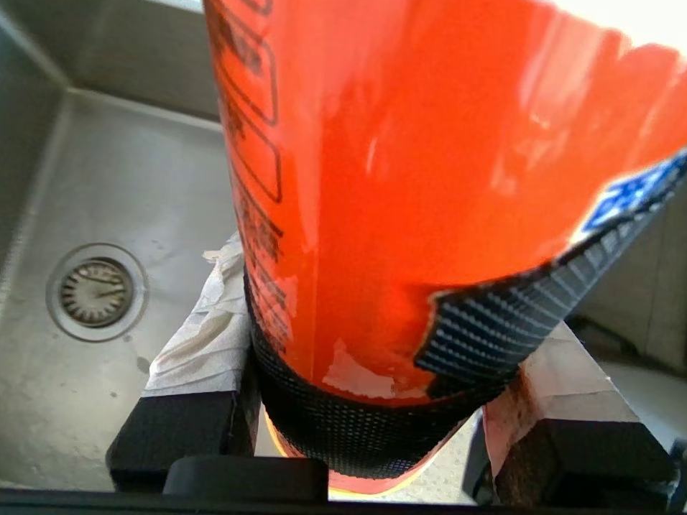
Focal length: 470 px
Planning a pinch grasp: is the drain strainer located at (x=95, y=289) narrower than the 5 cm finger gap? Write 1 for yes and 0 for no.
=> 0
For this image, determine the depth of the drain strainer located at (x=95, y=289).
=> about 54.9 cm
